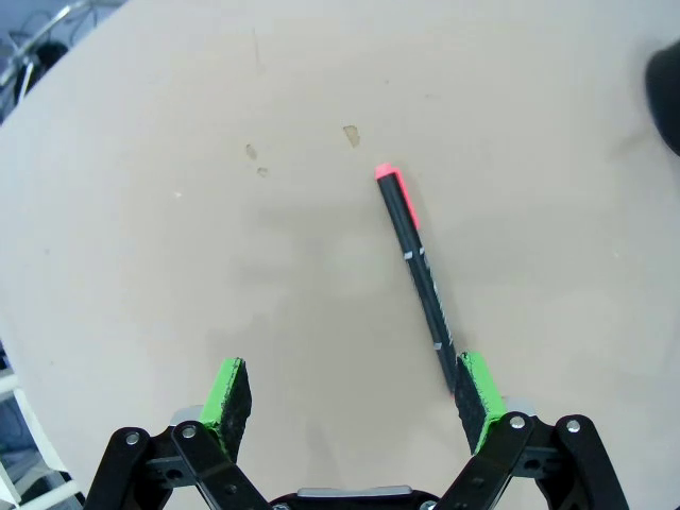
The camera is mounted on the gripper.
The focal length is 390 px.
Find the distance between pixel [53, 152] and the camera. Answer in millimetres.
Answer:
234
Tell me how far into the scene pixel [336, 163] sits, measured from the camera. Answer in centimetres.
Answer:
20.5
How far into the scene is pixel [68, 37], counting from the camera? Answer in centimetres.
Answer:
113.1
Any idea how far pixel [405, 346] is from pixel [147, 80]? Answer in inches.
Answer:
9.3
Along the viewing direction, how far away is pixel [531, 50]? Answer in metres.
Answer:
0.182
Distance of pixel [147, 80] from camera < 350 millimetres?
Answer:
yes
